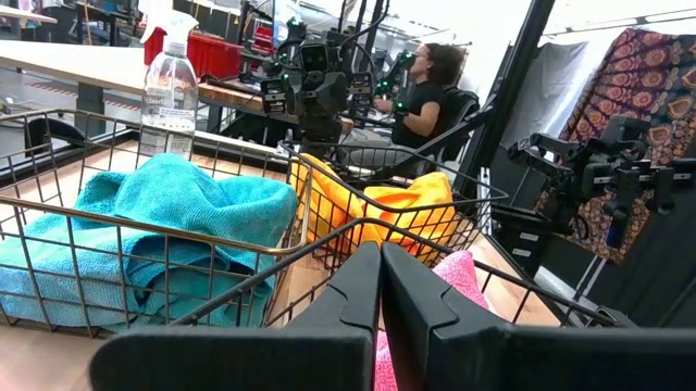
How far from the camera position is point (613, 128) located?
69.2 cm

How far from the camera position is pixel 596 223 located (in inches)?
98.17

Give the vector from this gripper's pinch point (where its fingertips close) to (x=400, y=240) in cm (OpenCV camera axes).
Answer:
(5.5, 3.5, 34.6)

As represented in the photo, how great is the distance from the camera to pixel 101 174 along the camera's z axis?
32.8cm

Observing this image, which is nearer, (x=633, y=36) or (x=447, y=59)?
(x=447, y=59)

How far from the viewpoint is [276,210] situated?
0.339m

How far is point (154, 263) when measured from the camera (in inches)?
9.73

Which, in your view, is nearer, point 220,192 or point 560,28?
point 220,192

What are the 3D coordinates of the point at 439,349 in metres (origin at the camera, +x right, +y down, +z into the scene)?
(0.014, 0.024, 0.057)

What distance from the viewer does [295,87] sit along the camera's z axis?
53.6cm

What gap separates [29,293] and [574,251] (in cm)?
311.4

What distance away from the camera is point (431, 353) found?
6.1 cm

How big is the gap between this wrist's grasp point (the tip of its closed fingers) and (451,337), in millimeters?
55

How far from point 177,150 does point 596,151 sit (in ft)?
2.552

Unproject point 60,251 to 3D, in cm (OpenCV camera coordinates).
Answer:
(-20.6, 3.8, 24.8)

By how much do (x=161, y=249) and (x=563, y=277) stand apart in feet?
10.187

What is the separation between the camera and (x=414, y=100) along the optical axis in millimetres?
2081

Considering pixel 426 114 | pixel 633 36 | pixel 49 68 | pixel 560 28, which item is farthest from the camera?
pixel 560 28

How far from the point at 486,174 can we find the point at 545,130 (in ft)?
9.253

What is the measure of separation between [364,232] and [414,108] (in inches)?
69.74

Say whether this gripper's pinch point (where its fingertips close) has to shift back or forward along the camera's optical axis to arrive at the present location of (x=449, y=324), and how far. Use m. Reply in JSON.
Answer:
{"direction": "back", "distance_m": 0.049}

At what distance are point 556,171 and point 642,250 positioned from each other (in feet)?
7.169

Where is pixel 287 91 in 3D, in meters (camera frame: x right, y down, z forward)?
(-0.101, -0.172, 0.566)

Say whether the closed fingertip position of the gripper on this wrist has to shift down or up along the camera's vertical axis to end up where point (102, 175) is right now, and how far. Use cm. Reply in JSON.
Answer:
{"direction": "up", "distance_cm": 4.1}

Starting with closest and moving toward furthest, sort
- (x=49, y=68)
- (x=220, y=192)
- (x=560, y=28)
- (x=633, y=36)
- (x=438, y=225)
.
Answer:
1. (x=220, y=192)
2. (x=438, y=225)
3. (x=49, y=68)
4. (x=633, y=36)
5. (x=560, y=28)

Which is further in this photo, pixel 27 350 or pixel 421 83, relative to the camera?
pixel 421 83

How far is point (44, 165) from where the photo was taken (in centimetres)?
50.3
